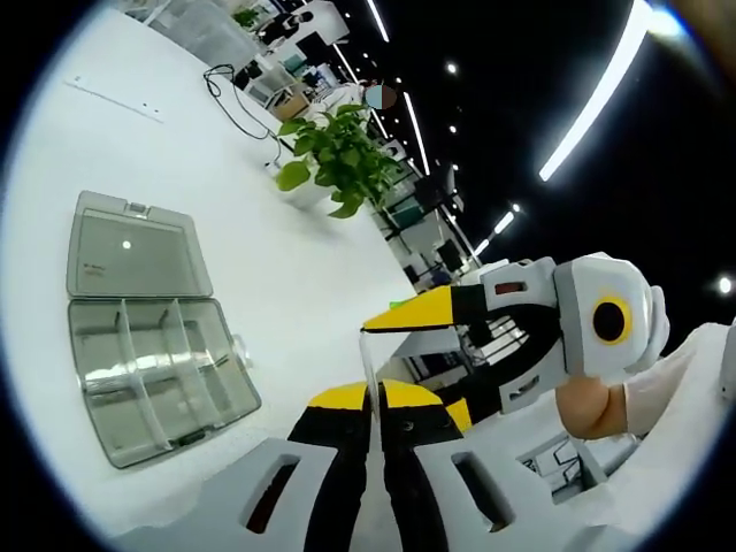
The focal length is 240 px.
Between point (312, 76) and point (234, 365), which is at greater depth?

point (312, 76)

In this picture, how far from the camera is point (403, 372)?

278.0 cm

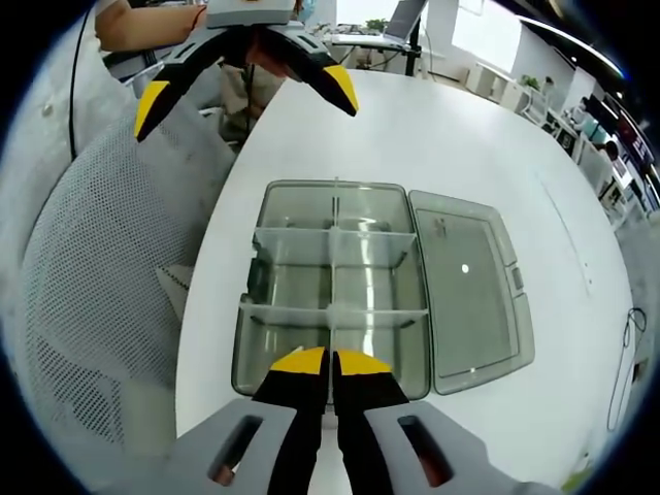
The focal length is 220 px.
Between point (395, 248) and point (302, 227), which is at greater depth?

point (302, 227)

In this picture, how far from the camera is point (225, 149)?

25.2 cm

